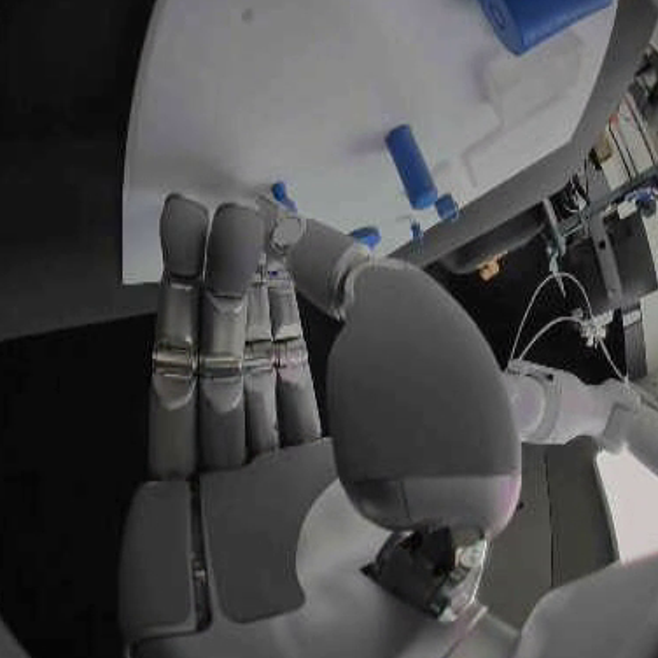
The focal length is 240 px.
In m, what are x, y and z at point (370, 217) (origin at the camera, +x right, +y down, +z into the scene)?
(0.043, -0.092, 0.231)

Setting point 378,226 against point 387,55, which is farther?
point 378,226

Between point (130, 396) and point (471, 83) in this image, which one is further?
point (130, 396)

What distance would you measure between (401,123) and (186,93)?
0.111 metres

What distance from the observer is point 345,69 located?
0.069m

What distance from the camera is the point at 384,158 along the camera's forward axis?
0.133m

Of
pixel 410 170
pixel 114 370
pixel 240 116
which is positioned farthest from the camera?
pixel 114 370

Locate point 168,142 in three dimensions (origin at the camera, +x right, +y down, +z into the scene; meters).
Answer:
(-0.063, -0.058, 0.067)

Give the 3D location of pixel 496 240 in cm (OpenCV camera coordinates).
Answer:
(105.5, -42.1, 121.9)

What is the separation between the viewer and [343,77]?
73 millimetres

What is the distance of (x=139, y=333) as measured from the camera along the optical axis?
9.13 inches

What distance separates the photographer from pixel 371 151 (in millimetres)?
123

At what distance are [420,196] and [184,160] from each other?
11.4 cm

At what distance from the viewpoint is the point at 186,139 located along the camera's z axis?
70mm

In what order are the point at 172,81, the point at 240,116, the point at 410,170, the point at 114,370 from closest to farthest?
the point at 172,81 → the point at 240,116 → the point at 410,170 → the point at 114,370

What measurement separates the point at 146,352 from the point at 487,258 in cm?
168.7

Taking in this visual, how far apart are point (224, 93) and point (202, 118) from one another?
0.012 metres

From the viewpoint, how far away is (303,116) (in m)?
0.085

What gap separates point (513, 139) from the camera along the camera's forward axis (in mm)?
151

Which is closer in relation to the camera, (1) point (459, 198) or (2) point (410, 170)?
(2) point (410, 170)

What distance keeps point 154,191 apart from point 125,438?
245 mm

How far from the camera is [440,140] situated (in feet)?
0.459

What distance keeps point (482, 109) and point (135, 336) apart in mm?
387
